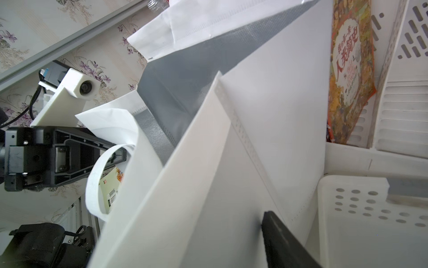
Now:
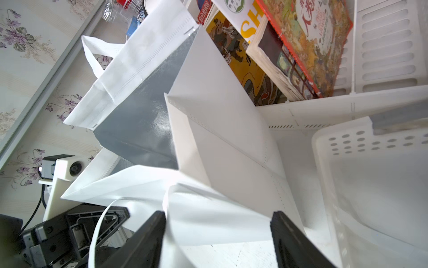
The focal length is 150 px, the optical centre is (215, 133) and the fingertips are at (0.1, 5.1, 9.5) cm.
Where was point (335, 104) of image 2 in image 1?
[351, 154]
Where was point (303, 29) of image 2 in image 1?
[335, 73]
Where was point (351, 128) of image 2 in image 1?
[364, 184]
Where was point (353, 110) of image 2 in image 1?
[368, 168]
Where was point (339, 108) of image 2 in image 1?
[354, 161]
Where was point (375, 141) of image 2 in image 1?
[385, 208]
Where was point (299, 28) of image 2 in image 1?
[331, 70]
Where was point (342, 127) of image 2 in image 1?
[355, 180]
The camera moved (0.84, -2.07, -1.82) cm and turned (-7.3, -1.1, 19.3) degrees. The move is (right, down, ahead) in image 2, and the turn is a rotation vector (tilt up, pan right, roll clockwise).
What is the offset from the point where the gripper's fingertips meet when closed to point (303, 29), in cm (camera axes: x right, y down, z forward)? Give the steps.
In image 1: (335, 73)
Lens distortion: small, but non-square pixels can throw off triangulation
Depth ≈ 21.8 cm
Right of the camera ≈ 12.9 cm
Down from the camera ≈ -14.1 cm
From the fingertips = (right, down, depth) − fingertips = (12.9, -14.1, 21.8) − (0.1, 5.1, 9.5) = (12.8, -19.2, 12.3) cm
Would the fingertips close on that exact spot? no
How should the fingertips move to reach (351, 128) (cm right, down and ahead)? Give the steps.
In image 1: (364, 184)
Lens distortion: small
Without the rotation = (364, 184) rotated by (7.3, 1.1, -19.3) degrees = (373, 112)
Parallax in x = 373 − 351 = 22 px
Pixels from centre = 373 − 215 = 158 px
Depth = (focal length × move right − pixels from centre × move ahead) ÷ parallax = (150 × 0.84 − 158 × (-1.82)) ÷ 22 = (126 − (-287.56)) ÷ 22 = 413.56 ÷ 22 = 18.8 cm
Right of the camera = (x − centre x) × depth ÷ focal length = (351 − 215) × 18.8 ÷ 150 = 17.0 cm
Down from the camera = (y − centre y) × depth ÷ focal length = (128 − 133) × 18.8 ÷ 150 = -0.6 cm
From the fingertips = (right, down, depth) − fingertips = (17.0, -0.6, 18.8) − (0.1, 5.1, 9.5) = (16.9, -5.7, 9.3) cm
Would the fingertips close on that exact spot? no
